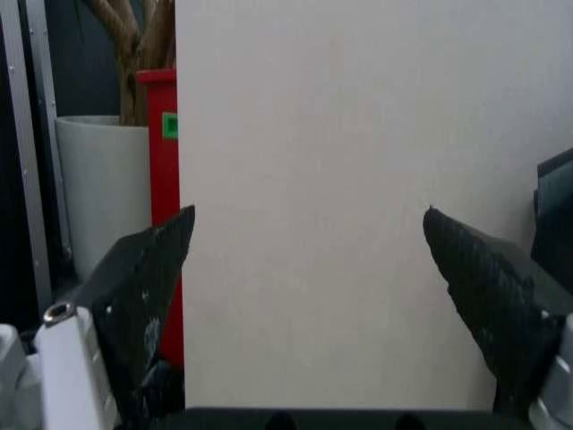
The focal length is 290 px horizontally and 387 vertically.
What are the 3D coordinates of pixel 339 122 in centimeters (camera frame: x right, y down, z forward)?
(7.2, -9.5, 38.7)

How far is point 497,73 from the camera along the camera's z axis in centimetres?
33.4

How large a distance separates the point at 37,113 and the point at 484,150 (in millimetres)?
1077

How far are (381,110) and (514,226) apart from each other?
19.3 cm

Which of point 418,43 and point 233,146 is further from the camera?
point 233,146

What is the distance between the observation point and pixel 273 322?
0.47m

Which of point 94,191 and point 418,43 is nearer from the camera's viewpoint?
point 418,43

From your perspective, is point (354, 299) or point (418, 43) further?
point (354, 299)

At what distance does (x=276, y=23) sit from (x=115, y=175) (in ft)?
1.67

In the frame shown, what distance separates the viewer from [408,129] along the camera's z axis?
36.8 cm

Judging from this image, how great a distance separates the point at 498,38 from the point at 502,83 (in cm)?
3.8

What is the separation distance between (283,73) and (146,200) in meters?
0.49

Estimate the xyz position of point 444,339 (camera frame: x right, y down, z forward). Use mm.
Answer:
(220, 125, 401)

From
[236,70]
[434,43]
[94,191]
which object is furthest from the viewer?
[94,191]

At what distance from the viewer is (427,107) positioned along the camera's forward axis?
0.36 m

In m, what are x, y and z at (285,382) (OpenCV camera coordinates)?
(-0.001, 0.203, 0.479)

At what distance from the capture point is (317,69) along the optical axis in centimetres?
38.2

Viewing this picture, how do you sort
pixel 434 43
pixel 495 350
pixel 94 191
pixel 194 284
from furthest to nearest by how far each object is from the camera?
pixel 94 191 → pixel 194 284 → pixel 434 43 → pixel 495 350

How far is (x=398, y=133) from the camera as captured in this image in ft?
1.22

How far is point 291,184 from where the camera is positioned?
1.373ft

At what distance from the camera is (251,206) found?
1.441 feet

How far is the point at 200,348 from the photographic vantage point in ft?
1.68

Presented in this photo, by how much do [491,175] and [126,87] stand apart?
2.810ft
